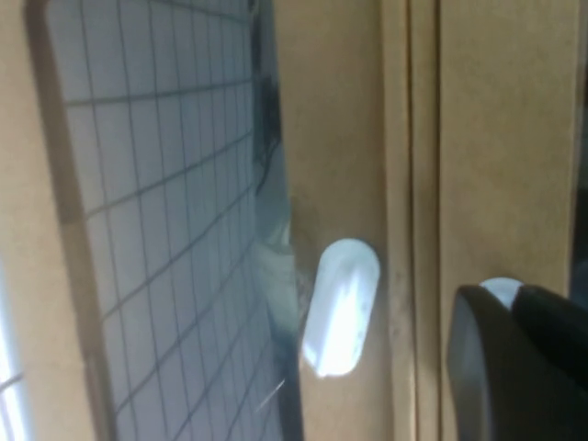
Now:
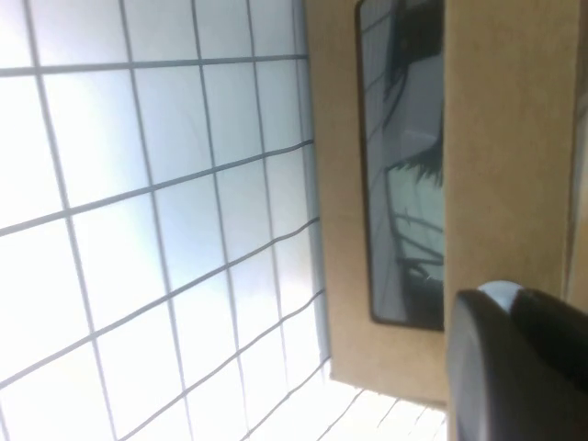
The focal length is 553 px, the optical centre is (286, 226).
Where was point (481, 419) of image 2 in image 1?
on the gripper
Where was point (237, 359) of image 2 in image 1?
out of view
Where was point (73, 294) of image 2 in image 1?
out of view
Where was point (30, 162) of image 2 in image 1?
out of view
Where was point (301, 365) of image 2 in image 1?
out of view
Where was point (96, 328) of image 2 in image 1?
out of view
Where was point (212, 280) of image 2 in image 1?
out of view
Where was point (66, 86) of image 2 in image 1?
out of view
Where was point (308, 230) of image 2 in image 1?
[11, 388]
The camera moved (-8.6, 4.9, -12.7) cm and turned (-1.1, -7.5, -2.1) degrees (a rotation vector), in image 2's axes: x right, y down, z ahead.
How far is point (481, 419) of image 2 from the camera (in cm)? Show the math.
Match in image 1: it moves with the camera, so can't triangulate
Estimated depth ≈ 6.7 cm
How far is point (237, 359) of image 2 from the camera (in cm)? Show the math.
Match in image 1: out of view, so can't triangulate
Estimated depth ≈ 28.9 cm
